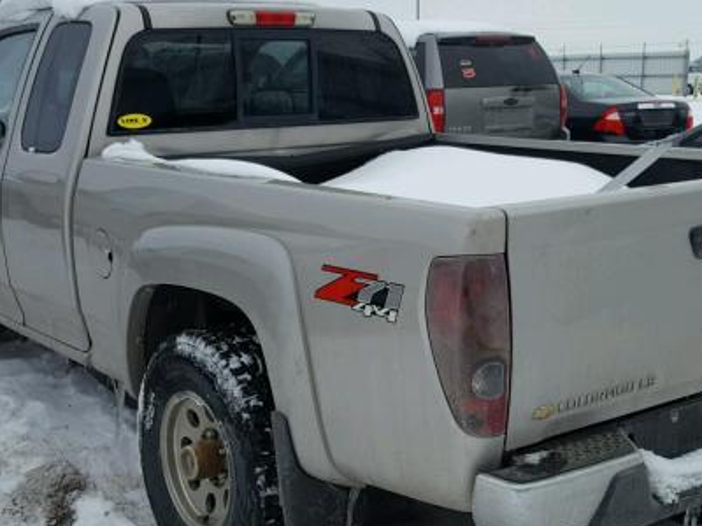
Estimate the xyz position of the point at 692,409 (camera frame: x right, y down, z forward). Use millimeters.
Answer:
(958, 412, 2972)

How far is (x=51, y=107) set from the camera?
14.2 feet

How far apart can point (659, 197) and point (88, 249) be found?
6.89 feet

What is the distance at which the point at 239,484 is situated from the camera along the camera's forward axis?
318 cm

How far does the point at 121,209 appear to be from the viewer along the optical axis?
369cm

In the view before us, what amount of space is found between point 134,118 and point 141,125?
38mm

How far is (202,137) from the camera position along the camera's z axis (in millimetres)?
4290

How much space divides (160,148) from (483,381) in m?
2.06

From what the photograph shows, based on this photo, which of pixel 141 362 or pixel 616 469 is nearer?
pixel 616 469

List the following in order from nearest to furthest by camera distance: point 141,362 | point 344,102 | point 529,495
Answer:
point 529,495 < point 141,362 < point 344,102

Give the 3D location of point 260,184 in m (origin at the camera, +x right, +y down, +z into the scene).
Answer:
(-0.26, -0.23, 3.10)

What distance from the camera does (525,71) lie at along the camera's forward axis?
11084 mm

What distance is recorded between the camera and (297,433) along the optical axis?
9.75ft

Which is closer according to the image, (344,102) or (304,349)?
(304,349)

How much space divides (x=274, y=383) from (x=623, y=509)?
39.7 inches

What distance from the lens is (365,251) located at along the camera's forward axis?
2.69 m

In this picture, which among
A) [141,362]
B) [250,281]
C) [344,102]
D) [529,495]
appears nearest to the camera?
[529,495]

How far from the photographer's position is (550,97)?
11178mm

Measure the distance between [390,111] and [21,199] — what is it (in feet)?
5.48

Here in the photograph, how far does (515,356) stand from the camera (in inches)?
100

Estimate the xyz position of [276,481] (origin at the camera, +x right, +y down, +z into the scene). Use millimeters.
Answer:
(-219, 643, 3164)

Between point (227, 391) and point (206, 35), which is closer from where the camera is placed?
point (227, 391)

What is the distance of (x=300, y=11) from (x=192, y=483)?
2.10m
